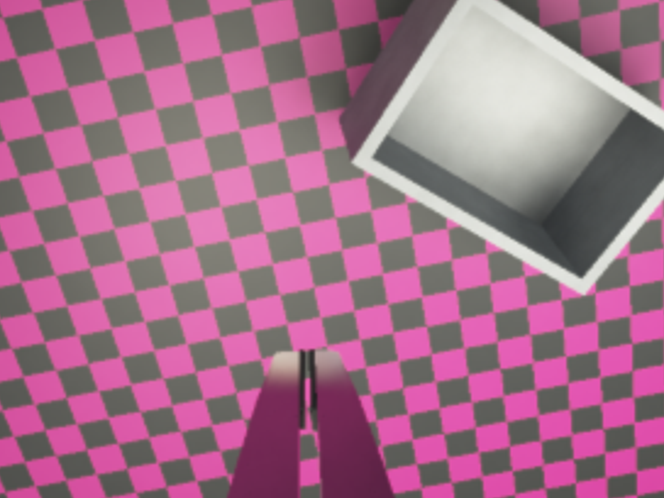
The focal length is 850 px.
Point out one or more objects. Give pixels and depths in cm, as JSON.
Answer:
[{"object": "bin", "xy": [513, 133], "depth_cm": 57.2}]

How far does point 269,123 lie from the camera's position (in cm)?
55.9

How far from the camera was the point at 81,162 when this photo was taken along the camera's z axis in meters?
0.56

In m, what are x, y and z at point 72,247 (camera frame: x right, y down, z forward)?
(-0.180, -0.001, 0.584)

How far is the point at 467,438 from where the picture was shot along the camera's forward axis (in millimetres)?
680

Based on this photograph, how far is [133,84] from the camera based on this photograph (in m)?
0.54

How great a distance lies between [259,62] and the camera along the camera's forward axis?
0.54 m

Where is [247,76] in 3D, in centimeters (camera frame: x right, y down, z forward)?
(-5.4, -11.0, 54.5)

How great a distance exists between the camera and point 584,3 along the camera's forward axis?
544 millimetres

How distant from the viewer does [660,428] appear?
0.69 m

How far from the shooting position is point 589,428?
0.69m
